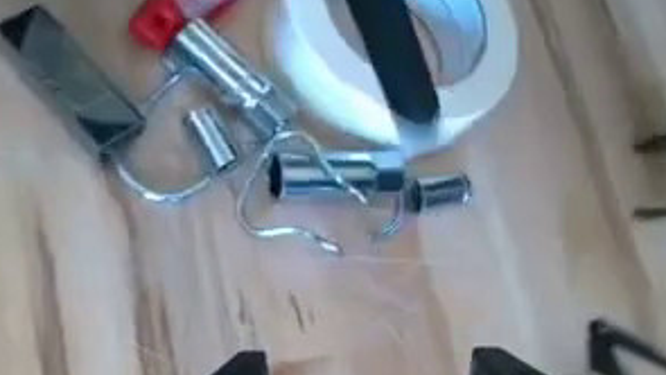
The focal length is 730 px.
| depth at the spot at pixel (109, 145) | 27.3 cm. |
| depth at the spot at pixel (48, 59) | 27.8 cm. |
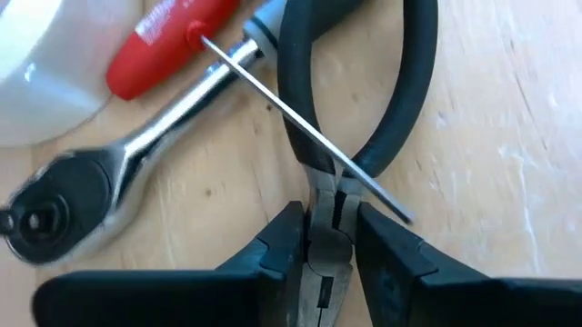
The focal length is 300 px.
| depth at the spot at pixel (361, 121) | 11.4 cm. |
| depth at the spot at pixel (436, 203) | 10.7 cm. |
